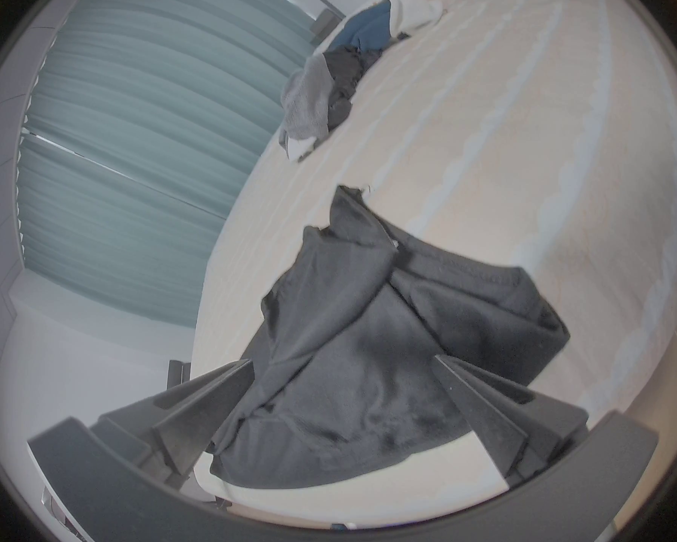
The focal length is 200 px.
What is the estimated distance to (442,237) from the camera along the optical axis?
0.397 ft

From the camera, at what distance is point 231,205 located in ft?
4.819

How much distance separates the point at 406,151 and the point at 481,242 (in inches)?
4.78

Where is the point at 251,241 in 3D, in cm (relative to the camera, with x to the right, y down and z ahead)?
(-22.1, -7.4, 46.8)

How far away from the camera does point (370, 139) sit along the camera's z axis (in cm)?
21.8

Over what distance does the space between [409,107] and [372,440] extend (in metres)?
0.315

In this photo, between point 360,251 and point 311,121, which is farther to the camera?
point 311,121

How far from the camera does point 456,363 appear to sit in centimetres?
7.5

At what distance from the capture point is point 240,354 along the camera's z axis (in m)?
0.325

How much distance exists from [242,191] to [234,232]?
1.519 feet

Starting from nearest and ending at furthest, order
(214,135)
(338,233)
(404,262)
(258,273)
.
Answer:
(404,262) < (338,233) < (258,273) < (214,135)

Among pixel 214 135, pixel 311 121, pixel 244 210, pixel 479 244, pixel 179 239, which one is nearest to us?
pixel 479 244

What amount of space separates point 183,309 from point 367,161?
2.587m

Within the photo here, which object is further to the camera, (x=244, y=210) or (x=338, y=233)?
(x=244, y=210)

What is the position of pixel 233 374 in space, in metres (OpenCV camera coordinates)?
(-0.044, 0.044, 0.072)

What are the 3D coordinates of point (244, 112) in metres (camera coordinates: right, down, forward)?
(-0.667, -1.118, 1.058)

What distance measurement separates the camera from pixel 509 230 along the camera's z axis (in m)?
0.089

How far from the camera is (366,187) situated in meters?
0.196

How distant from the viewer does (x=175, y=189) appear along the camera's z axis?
1.183m

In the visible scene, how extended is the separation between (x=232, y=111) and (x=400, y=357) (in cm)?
167.8

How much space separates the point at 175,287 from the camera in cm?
170.5

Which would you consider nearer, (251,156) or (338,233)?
(338,233)

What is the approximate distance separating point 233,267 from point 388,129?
1.761ft
